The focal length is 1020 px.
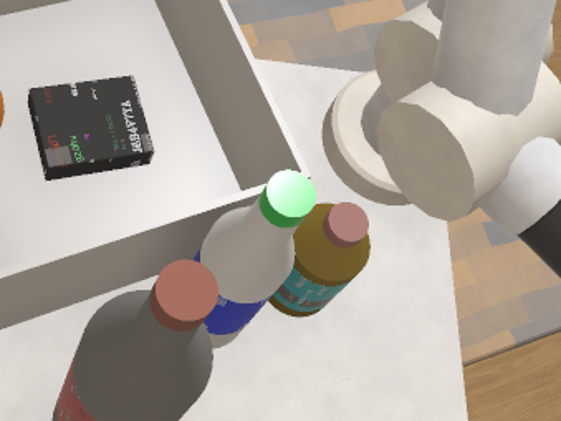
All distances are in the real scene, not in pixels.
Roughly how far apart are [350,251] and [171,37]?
0.909 feet

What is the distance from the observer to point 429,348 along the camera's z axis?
83.9 centimetres

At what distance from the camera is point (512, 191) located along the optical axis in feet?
2.226

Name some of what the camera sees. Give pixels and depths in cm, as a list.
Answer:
- box [90,126]: 80.0 cm
- bottle [323,257]: 72.9 cm

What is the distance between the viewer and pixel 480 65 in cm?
64.7

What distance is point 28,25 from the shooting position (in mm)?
848

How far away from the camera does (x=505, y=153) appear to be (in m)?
0.665

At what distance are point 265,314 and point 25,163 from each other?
0.223 m

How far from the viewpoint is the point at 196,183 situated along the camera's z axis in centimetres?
83.5

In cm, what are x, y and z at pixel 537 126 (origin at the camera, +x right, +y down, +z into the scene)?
(17.1, -5.6, 67.8)

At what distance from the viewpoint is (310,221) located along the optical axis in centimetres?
73.8

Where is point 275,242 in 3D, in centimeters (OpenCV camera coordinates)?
(-0.3, 2.0, 62.5)

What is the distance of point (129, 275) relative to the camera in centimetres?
76.6
